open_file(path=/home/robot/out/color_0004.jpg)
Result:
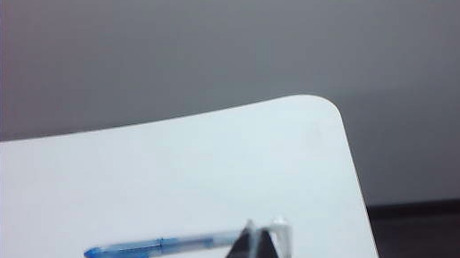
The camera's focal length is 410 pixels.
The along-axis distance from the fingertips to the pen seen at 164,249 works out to 148 millimeters.
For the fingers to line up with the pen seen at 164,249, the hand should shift 97 millimeters to the left.
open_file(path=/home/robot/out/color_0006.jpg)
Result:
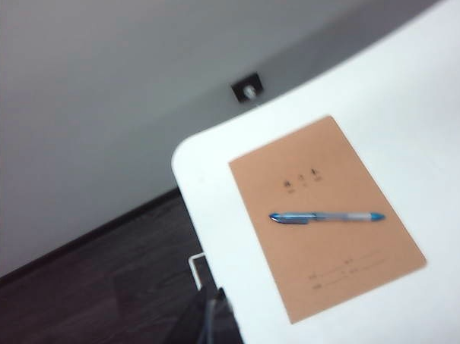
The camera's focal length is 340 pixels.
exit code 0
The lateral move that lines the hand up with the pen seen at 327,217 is 117 millimeters to the right.
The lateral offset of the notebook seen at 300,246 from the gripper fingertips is 80 millimeters to the right.
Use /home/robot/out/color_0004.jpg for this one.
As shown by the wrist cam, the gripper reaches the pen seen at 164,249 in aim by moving down.
